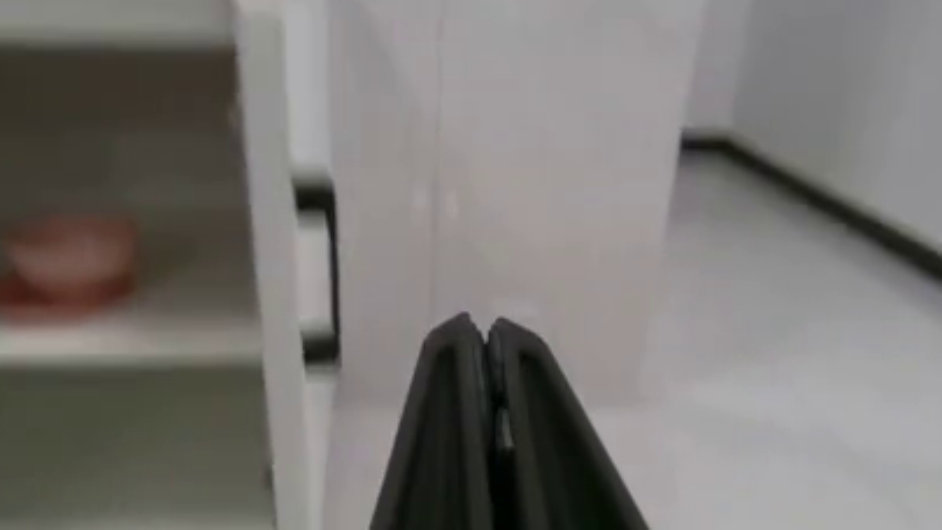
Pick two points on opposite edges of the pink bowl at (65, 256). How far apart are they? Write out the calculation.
True size ≈ 12.4 cm
Edges: (8, 256), (133, 256)
Size in pixels = 133 - 8 = 125 px
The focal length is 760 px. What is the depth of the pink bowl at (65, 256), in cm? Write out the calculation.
Distance from the camera = focal length * true size / size in pixels = 760 * 12.4 / 125 = 75.4 cm
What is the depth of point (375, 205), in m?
1.285
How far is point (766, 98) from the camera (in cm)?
249.9
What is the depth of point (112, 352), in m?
0.740
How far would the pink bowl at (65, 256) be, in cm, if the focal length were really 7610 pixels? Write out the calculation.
Distance from the camera = focal length * true size / size in pixels = 7610 * 12.4 / 125 = 754.9 cm
